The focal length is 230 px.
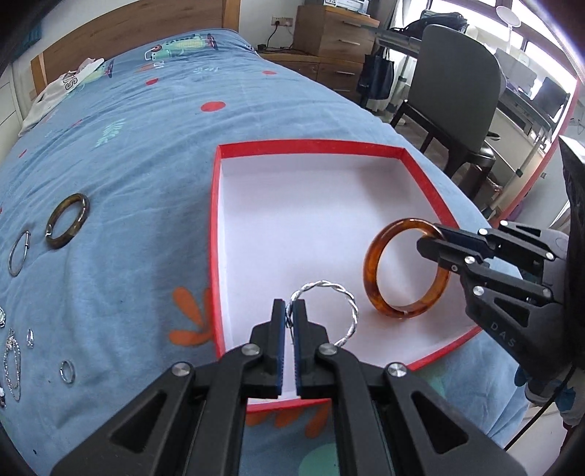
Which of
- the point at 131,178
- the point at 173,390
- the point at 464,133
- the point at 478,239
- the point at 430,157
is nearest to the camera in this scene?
the point at 173,390

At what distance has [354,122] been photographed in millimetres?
320

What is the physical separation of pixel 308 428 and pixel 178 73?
83.1 cm

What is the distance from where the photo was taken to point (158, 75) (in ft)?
1.570

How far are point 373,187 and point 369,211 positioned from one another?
0.036 metres

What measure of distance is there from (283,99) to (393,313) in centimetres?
38.8

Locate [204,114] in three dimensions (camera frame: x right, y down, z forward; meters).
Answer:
(-0.136, -0.212, 0.298)

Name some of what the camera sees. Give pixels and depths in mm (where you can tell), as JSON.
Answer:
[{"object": "blue bedspread", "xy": [127, 154], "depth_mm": 230}, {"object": "thin silver hoop", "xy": [18, 253]}, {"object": "red-rimmed box", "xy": [215, 234]}, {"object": "grey chair", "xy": [457, 95]}, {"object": "dark brown bangle", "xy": [67, 220]}, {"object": "twisted silver bangle", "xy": [348, 296]}]

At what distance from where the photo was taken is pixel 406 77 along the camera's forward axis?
1153 millimetres

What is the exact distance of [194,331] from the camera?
0.136m

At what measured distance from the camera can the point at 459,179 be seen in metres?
1.190

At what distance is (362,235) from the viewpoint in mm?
194

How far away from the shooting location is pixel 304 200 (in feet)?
0.683

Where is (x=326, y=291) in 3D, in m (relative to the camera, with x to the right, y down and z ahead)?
(0.028, 0.033, 0.164)

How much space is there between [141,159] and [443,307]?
1.206 feet

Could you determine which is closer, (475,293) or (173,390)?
(173,390)

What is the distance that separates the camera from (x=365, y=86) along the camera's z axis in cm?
119.3
